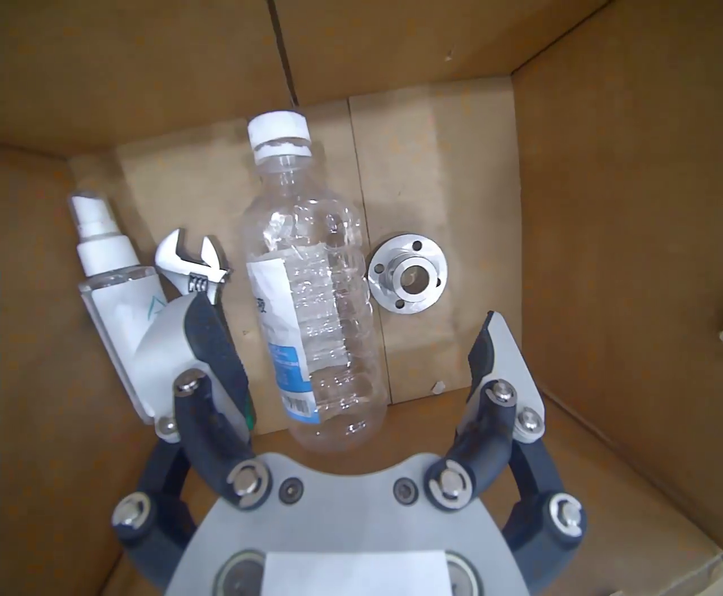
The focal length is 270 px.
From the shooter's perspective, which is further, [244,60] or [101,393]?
[101,393]

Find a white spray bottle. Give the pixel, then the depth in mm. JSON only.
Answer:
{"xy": [112, 283], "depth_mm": 149}

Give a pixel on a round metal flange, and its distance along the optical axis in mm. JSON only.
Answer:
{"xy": [408, 274], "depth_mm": 190}

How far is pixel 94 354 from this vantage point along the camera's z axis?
149 millimetres

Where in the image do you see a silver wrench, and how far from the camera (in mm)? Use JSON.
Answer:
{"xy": [192, 262], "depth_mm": 169}

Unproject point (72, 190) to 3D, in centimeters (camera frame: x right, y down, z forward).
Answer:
(-16.6, -6.5, 14.7)

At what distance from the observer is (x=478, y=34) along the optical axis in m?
0.125

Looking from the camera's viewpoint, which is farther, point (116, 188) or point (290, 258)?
point (116, 188)

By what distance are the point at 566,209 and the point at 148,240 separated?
0.260 metres

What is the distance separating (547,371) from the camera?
19.5cm

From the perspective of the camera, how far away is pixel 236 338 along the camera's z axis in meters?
0.188

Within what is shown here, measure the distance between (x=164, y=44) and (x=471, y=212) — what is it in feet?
0.596

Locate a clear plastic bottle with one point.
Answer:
[310, 305]

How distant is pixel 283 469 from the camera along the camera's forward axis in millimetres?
61

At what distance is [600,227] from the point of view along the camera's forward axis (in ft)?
0.451

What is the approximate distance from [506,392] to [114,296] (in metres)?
0.195

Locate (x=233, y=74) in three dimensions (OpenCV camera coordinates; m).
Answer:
(-0.056, -0.107, 0.122)

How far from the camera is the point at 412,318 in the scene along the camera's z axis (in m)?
0.199

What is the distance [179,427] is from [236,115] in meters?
0.168

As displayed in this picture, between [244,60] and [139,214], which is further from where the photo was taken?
[139,214]

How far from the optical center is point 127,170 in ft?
0.506
